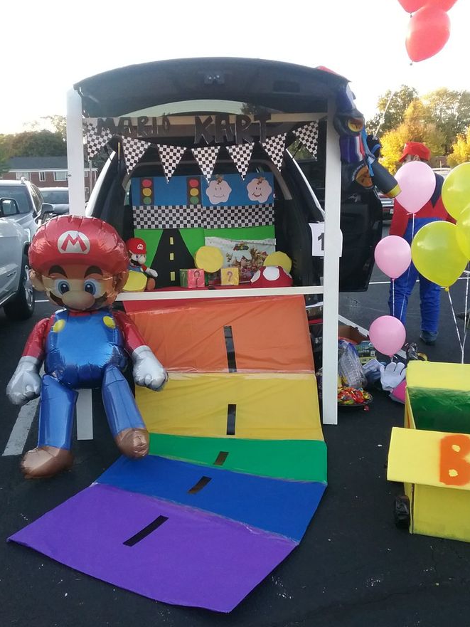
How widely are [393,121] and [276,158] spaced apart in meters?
50.2

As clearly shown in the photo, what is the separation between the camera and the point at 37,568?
2.66m

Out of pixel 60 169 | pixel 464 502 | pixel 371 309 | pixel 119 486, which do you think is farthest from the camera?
pixel 60 169

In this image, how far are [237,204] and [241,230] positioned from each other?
232mm

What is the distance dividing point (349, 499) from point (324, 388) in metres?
1.08

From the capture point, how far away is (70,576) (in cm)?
260

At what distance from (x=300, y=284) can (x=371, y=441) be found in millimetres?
1555

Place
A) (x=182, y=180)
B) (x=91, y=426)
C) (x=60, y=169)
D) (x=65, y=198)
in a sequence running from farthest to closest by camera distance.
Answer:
(x=60, y=169), (x=65, y=198), (x=182, y=180), (x=91, y=426)

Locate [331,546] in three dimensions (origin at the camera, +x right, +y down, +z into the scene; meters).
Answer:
(0.49, 1.19, 2.80)

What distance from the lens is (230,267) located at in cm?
492

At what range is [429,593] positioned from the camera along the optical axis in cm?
247

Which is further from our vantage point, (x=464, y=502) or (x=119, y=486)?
(x=119, y=486)

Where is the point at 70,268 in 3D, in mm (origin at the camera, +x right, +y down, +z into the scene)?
(-1065, -289, 3587)

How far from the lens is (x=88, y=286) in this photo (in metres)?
3.64

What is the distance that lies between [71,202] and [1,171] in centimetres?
4676

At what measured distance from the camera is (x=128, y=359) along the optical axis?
154 inches

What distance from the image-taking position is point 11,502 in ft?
10.6

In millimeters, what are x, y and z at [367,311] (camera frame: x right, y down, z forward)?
(1869, -29, 7778)

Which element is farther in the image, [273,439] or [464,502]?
[273,439]

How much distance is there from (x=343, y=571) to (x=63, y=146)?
251 ft

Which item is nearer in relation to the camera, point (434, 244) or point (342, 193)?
point (434, 244)

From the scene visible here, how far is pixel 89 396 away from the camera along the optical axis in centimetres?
399

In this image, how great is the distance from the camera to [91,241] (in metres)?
3.52
